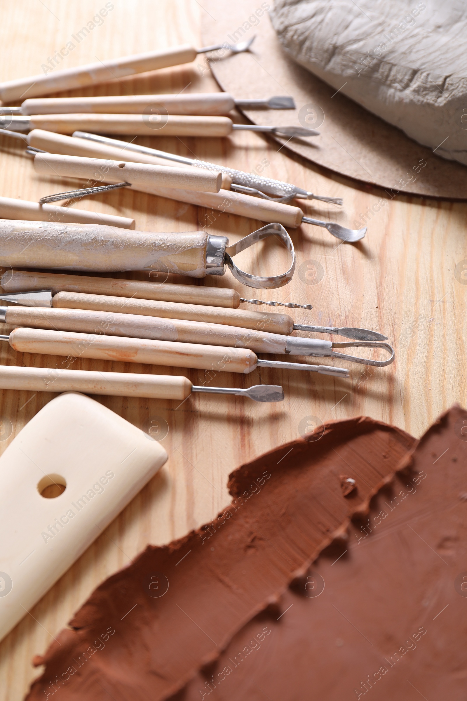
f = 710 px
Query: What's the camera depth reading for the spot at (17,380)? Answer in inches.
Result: By my estimate, the spot at (17,380) is 10.9 in from the camera.
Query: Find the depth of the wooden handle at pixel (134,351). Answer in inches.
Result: The distance from the camera to the wooden handle at pixel (134,351) comes out to 11.1 in.
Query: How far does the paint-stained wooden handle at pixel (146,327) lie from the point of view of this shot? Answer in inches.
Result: Measured from the camera, the paint-stained wooden handle at pixel (146,327) is 11.3 in away.
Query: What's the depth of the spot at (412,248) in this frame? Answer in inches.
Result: The camera is separated from the spot at (412,248) by 12.9 in.
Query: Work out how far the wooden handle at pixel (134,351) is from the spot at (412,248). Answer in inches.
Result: The vector from the wooden handle at pixel (134,351) to the spot at (412,248) has a length of 5.5 in.
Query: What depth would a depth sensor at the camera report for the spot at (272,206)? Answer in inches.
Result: In camera coordinates, the spot at (272,206) has a depth of 12.7 in.
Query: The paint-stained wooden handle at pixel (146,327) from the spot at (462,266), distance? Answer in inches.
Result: In the real scene, the paint-stained wooden handle at pixel (146,327) and the spot at (462,266) are separated by 5.8 in, point to point.
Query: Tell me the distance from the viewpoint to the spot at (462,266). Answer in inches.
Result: The depth of the spot at (462,266) is 12.7 in.
